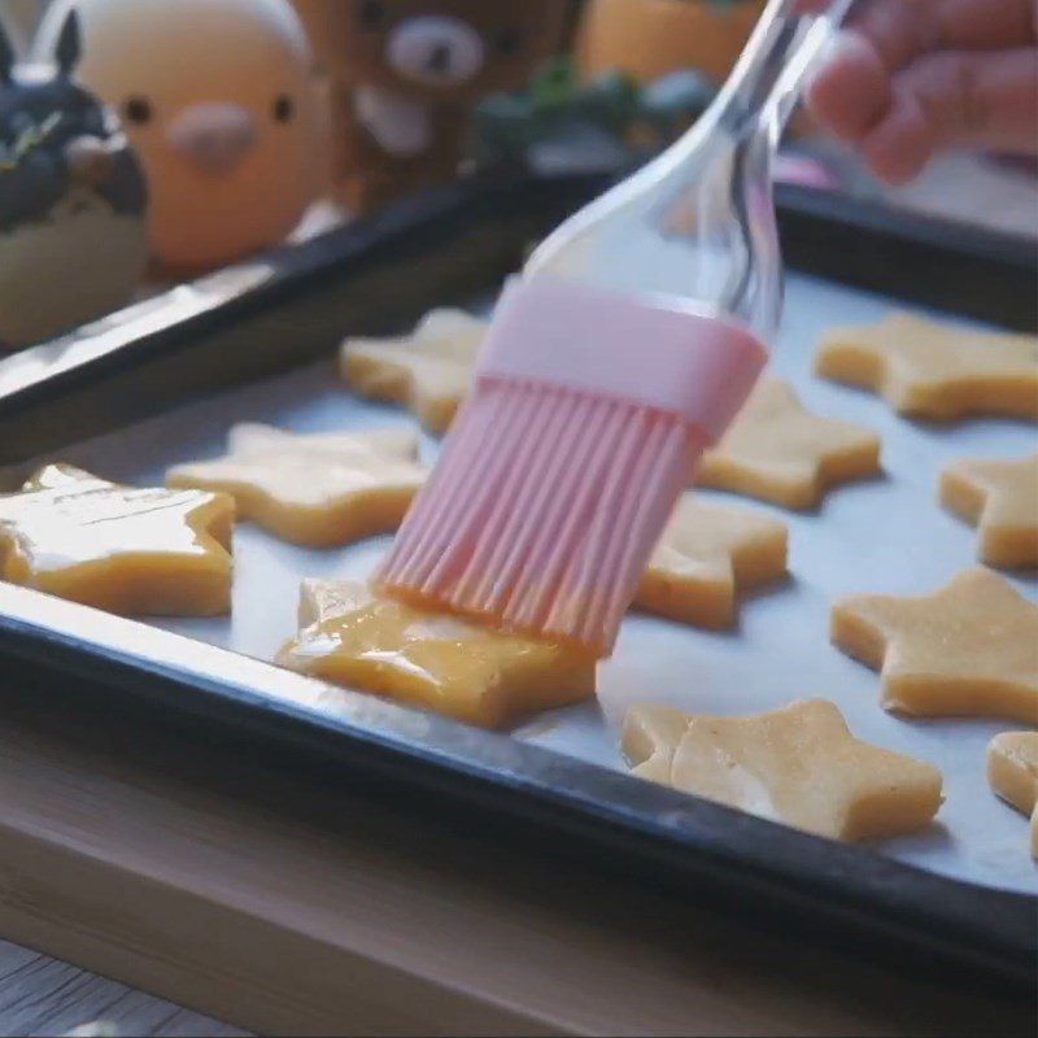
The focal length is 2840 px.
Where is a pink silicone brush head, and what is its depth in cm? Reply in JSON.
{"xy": [568, 458], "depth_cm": 38.3}
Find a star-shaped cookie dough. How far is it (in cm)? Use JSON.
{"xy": [786, 770], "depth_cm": 36.2}
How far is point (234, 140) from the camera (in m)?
0.497
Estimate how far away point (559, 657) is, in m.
0.378
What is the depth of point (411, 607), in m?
0.382
